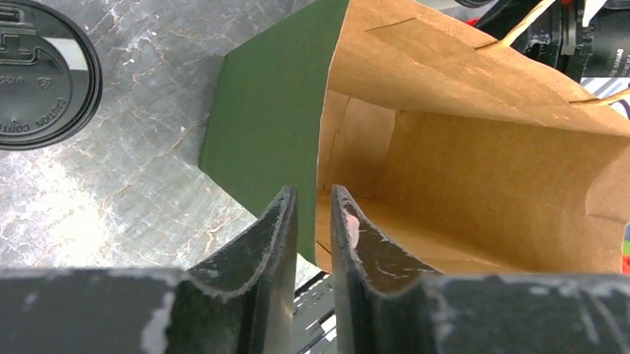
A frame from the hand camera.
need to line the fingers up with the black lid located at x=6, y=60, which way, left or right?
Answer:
left
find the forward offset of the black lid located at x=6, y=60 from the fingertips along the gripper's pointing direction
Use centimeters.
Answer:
10.0
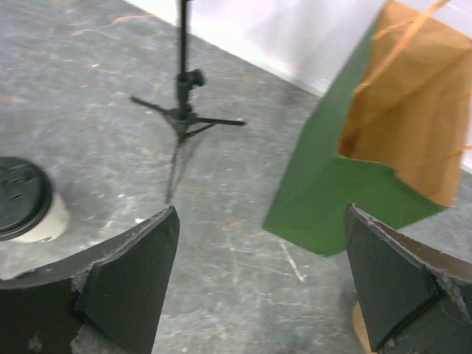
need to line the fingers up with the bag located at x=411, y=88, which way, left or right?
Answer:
right
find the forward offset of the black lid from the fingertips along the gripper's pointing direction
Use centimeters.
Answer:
11.4
